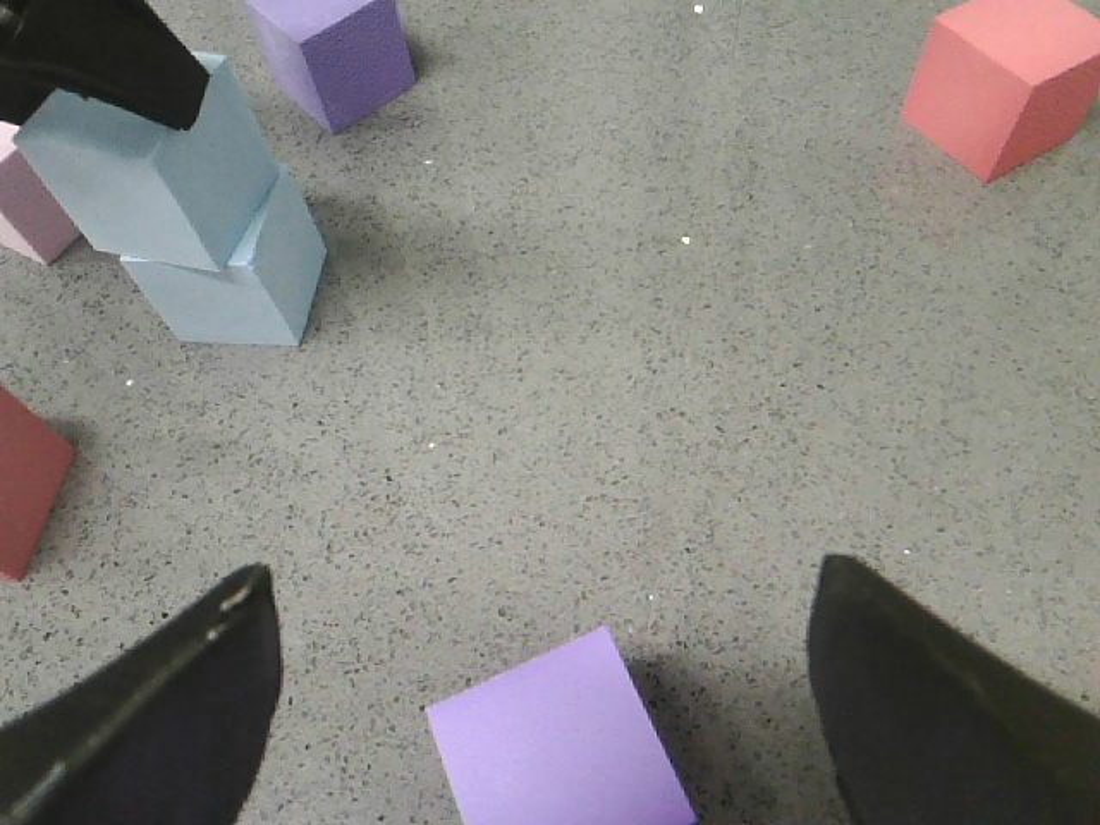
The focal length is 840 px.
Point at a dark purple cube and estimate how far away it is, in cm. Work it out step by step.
Position in the image: (336, 57)
Edges: (274, 72), (404, 33)
Apparent size = sqrt((404 - 274)**2 + (72 - 33)**2) = 136 px
Physical size ~ 7.8 cm
Depth = focal length * physical size / apparent size = 840 * 7.8 / 136 = 48.2 cm
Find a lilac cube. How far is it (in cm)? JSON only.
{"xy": [559, 731], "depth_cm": 25.1}
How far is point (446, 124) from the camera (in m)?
0.480
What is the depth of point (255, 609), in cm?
10.6
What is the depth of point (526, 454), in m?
0.367
